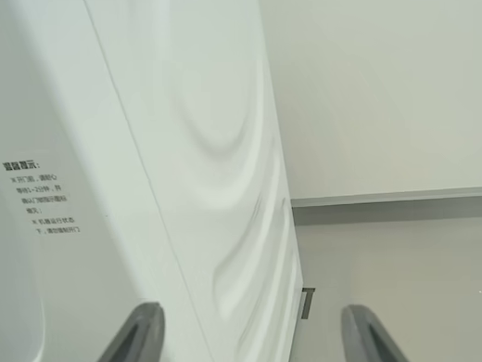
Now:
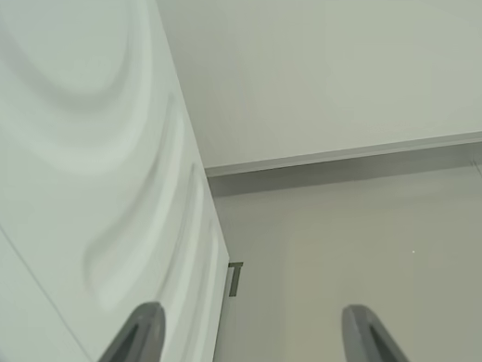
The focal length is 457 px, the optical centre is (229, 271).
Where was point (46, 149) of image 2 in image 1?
[199, 189]
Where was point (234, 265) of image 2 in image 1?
[307, 289]
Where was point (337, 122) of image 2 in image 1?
[414, 164]
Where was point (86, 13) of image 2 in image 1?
[226, 77]
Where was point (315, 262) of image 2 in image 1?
[384, 293]
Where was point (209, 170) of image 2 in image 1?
[288, 200]
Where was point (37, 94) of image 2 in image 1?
[197, 146]
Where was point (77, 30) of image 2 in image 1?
[221, 92]
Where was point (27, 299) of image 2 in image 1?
[182, 305]
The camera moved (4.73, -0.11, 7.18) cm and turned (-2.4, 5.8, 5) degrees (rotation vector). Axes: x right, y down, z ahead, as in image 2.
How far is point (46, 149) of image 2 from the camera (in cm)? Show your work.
Match in image 1: (199, 189)
Lens distortion: small
Without the rotation = (199, 189) rotated by (2.4, -5.8, -5) degrees = (144, 173)
Shift in x = 144 - 46 = 98 px
Pixels from centre = 144 - 229 = -85 px
Depth = (focal length * move right - pixels from centre * move ahead) / shift = (457 * 4.73 - (-85) * 7.18) / 98 = (2161.61 - (-610.3)) / 98 = 2771.91 / 98 = 28.3 cm
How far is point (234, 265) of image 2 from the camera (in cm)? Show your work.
Match in image 1: (307, 289)
Lens distortion: small
Without the rotation = (307, 289) rotated by (2.4, -5.8, -5) degrees = (260, 265)
Shift in x = 260 - 234 = 26 px
Pixels from centre = 260 - 229 = 31 px
Depth = (focal length * move right - pixels from centre * move ahead) / shift = (457 * 4.73 - 31 * 7.18) / 26 = (2161.61 - 222.58) / 26 = 1939.03 / 26 = 74.6 cm
